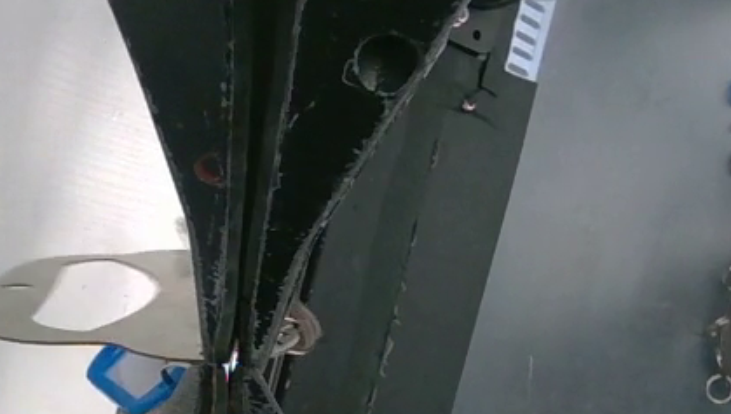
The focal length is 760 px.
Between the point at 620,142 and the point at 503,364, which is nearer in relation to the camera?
the point at 503,364

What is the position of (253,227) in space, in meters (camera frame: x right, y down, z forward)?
(-0.018, 0.003, 0.121)

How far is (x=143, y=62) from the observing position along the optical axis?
0.334 ft

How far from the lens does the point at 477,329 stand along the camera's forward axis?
0.52 m

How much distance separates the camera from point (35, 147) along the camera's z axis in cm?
35.8

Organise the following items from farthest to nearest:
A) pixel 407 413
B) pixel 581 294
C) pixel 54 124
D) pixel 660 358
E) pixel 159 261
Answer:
1. pixel 660 358
2. pixel 581 294
3. pixel 407 413
4. pixel 159 261
5. pixel 54 124

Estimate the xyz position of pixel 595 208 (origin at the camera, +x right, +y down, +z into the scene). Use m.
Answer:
(0.161, 0.003, 0.577)

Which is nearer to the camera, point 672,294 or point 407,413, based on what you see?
point 407,413

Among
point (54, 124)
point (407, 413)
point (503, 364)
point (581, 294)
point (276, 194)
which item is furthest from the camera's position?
point (581, 294)

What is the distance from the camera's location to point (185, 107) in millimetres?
106

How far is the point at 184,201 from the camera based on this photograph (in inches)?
4.68

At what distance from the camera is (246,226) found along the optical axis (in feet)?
0.40

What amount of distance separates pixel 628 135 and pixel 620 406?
203mm

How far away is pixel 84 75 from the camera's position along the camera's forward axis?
371 mm

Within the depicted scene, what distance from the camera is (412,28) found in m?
0.09

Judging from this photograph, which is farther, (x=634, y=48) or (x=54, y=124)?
(x=634, y=48)

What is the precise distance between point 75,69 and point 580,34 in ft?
1.13

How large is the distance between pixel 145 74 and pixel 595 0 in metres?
0.51

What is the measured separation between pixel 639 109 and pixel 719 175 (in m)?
0.11

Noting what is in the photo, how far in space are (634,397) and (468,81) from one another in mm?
288

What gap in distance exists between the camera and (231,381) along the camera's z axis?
0.13 metres

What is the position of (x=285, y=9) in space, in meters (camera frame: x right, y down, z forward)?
(-0.010, -0.024, 0.095)

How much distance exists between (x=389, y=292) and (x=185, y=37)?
1.287 ft
